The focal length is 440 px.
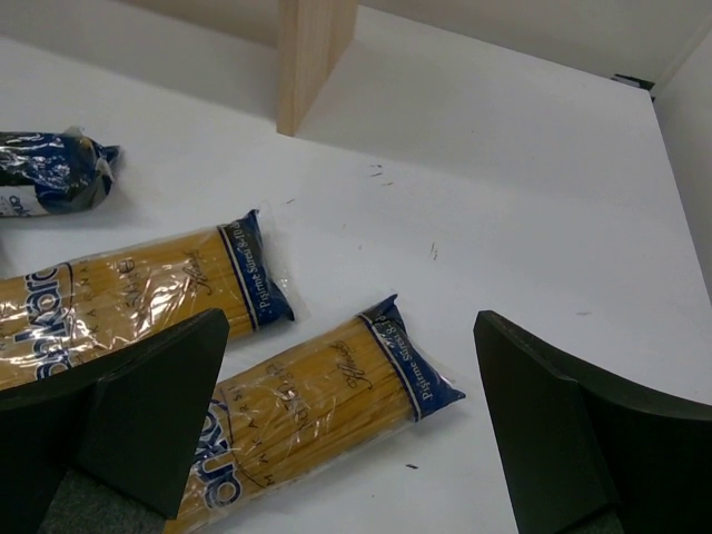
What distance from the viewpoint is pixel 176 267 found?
0.861ft

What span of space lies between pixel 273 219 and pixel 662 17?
0.538 meters

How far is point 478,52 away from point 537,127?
14.3cm

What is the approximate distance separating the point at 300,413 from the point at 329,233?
0.495 feet

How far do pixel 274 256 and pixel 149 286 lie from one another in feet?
0.285

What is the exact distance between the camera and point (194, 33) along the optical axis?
1.499ft

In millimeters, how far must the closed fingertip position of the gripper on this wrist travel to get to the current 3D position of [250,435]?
101

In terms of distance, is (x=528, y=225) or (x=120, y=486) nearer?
(x=120, y=486)

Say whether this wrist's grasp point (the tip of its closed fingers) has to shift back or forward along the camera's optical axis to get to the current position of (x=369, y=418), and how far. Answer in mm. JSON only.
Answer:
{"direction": "forward", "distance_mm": 79}

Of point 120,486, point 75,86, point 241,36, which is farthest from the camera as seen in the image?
point 241,36

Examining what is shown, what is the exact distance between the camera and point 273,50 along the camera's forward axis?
1.521 feet

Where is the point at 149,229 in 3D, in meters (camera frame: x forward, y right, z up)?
(0.307, -0.153, 0.024)

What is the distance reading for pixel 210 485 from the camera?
0.196m

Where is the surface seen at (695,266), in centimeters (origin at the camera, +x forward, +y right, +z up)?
(38.2, 29.2, -0.2)

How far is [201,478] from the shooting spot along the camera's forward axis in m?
0.196

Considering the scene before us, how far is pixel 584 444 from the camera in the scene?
0.242ft

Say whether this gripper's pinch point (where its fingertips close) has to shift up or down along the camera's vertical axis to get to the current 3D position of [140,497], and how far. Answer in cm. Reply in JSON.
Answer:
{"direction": "down", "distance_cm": 3.3}

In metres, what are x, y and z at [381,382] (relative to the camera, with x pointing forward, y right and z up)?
(0.236, 0.008, -0.064)

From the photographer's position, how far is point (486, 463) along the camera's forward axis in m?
0.254

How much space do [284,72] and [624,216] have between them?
0.331 m

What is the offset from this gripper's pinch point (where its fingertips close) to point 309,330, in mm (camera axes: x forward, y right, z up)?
(135, -31, -24)

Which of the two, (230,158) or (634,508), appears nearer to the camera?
(634,508)

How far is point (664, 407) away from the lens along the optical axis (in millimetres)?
67

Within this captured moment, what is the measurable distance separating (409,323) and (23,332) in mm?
223

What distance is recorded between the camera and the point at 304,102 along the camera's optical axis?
1.295 ft

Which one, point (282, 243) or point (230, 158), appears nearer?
point (282, 243)

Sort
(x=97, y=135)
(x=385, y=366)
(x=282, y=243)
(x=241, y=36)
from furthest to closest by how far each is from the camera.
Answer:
(x=241, y=36), (x=97, y=135), (x=282, y=243), (x=385, y=366)
